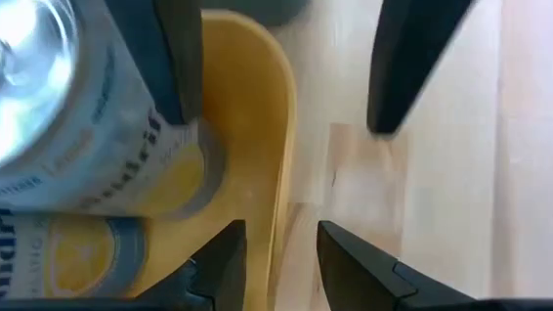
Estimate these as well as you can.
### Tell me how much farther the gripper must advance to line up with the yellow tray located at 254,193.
2.8 inches.

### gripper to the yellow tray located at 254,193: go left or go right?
Left.

